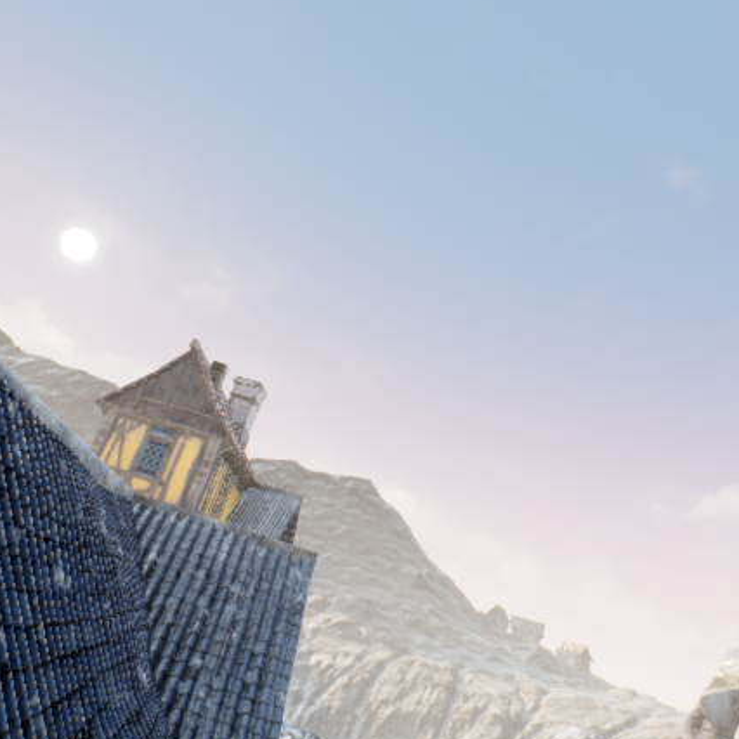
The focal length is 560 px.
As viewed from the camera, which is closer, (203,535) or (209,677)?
(209,677)

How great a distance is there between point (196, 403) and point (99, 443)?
3.41 meters

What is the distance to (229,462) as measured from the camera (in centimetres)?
2011

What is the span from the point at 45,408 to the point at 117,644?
222cm

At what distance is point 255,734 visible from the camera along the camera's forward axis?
20.6ft

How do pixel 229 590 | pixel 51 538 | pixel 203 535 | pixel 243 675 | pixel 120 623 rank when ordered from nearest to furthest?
pixel 51 538 → pixel 120 623 → pixel 243 675 → pixel 229 590 → pixel 203 535

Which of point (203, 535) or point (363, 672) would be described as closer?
point (203, 535)

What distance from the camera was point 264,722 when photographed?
21.1 ft

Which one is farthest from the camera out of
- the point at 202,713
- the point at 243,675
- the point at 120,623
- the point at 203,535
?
the point at 203,535

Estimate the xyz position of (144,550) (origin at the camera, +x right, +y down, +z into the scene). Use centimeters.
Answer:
(-325, 264, 782)

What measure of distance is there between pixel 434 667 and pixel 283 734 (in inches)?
2126

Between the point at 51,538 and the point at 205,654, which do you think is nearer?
the point at 51,538

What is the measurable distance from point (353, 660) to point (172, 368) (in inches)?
2453

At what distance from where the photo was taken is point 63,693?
3113 millimetres

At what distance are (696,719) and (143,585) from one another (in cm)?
4579

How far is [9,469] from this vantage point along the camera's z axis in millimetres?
3336

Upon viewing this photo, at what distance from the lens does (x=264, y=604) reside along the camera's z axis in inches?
307

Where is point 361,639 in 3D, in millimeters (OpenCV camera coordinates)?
(-1252, 38652, 77504)

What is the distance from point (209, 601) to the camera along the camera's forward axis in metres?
7.51

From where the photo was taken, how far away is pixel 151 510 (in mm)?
8472

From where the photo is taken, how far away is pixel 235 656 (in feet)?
22.9

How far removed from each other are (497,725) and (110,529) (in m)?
66.9

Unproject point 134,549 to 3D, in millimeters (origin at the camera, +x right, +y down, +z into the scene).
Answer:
(-3184, 2449, 7316)
